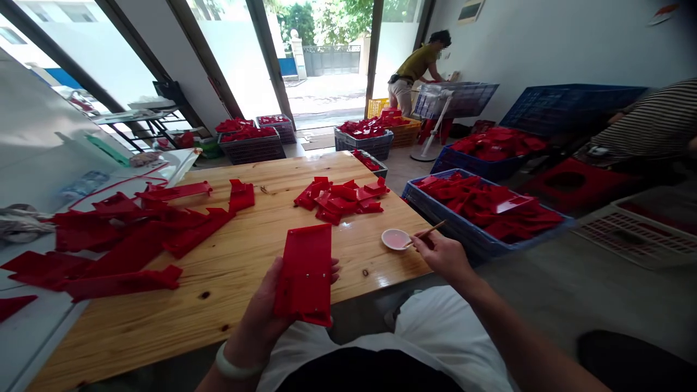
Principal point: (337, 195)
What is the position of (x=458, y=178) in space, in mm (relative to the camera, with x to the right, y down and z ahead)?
(843, -161, 1188)

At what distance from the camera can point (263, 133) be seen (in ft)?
6.360

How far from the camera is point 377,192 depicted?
57.2 cm

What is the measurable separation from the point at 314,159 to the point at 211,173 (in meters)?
0.446

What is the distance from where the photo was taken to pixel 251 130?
6.424ft

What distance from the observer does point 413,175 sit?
1.772 m

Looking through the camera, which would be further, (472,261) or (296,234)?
(472,261)

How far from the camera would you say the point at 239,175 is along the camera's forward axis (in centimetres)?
70.5

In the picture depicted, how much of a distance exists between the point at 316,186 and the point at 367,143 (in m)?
1.489

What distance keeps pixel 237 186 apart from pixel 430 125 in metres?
2.447

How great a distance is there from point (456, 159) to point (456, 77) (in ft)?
6.605

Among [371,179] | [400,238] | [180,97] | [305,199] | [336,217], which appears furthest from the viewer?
[180,97]

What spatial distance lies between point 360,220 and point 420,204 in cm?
74.5

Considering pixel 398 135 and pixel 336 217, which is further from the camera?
pixel 398 135

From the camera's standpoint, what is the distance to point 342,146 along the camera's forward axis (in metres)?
2.127

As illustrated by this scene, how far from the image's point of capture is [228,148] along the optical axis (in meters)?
1.816

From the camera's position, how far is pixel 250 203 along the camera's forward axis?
56.1 cm

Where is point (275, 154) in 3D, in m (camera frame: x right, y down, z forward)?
(-0.786, -0.701, 2.182)

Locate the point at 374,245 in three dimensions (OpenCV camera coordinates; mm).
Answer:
(94, 165, 423)

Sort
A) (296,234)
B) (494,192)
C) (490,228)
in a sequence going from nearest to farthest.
(296,234)
(490,228)
(494,192)

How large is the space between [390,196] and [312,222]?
0.286m

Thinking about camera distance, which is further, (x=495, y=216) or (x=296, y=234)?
(x=495, y=216)

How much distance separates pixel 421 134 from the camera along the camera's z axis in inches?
98.50
